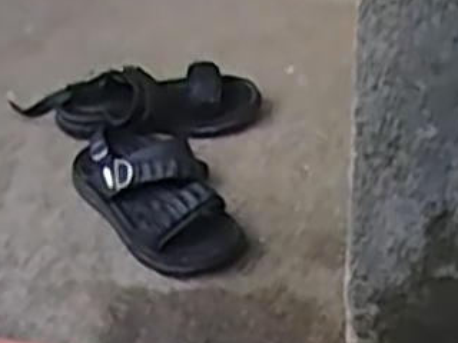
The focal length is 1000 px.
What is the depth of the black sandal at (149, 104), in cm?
112.9
